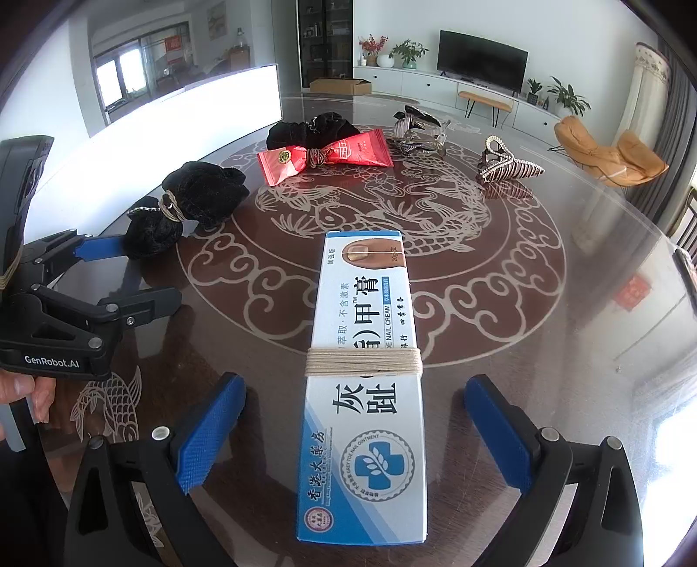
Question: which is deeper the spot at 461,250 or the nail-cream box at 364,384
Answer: Probably the spot at 461,250.

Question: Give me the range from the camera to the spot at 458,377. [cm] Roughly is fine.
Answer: It's about 12cm away.

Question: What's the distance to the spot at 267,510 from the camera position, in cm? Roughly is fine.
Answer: I'd estimate 8cm.

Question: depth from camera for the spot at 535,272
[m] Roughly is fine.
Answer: About 0.16m from the camera.

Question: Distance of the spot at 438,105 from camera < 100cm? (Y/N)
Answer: N

